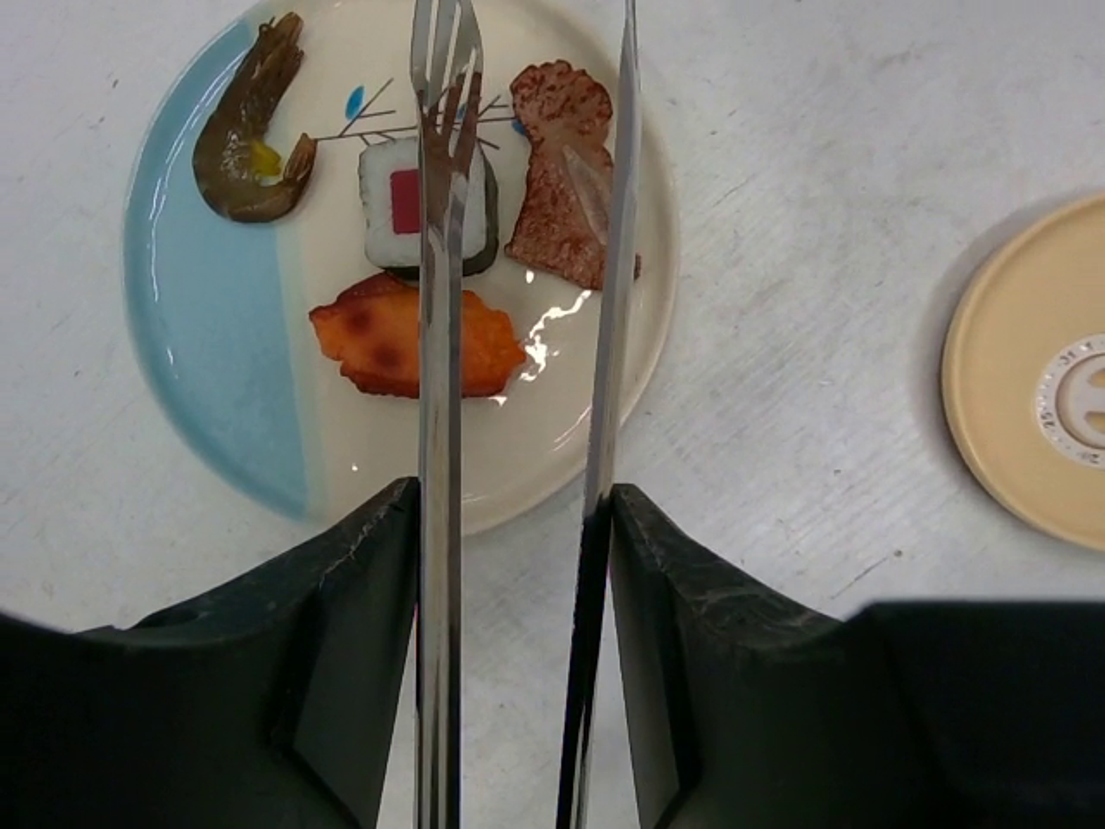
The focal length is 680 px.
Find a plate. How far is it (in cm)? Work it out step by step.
Pixel: (1026, 335)
Edge pixels: (1023, 234), (1023, 518)
Span in the image = 518 - 234 = 284 px
True span ≈ 9.0 cm
Depth = focal length * true span / span in the image = 680 * 9.0 / 284 = 21.5 cm
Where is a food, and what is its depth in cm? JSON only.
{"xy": [232, 159], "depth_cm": 24.6}
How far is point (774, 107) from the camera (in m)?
0.234
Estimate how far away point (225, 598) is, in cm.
8.3
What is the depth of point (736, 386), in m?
0.240
